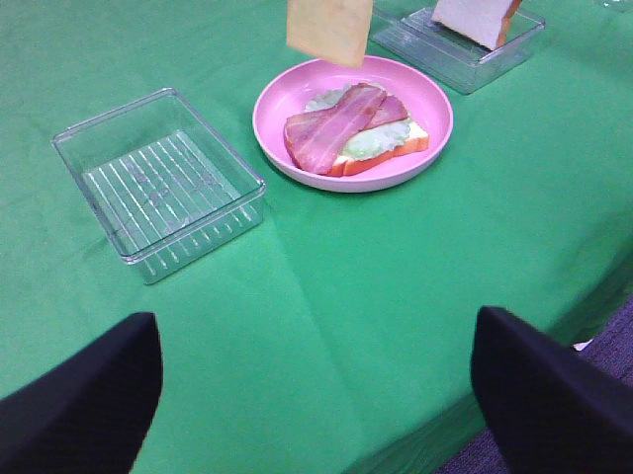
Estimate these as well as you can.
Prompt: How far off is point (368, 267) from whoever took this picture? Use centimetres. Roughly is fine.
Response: 43 cm

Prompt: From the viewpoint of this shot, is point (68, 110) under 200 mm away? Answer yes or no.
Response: No

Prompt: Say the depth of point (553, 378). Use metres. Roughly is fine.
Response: 0.09 m

